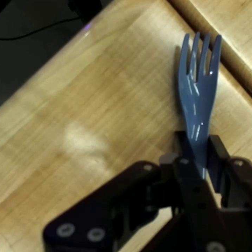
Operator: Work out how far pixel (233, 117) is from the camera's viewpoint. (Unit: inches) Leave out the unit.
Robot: 6.6
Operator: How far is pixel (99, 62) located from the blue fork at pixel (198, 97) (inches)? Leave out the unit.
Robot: 2.7
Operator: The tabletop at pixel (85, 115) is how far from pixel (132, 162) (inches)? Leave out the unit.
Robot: 1.7
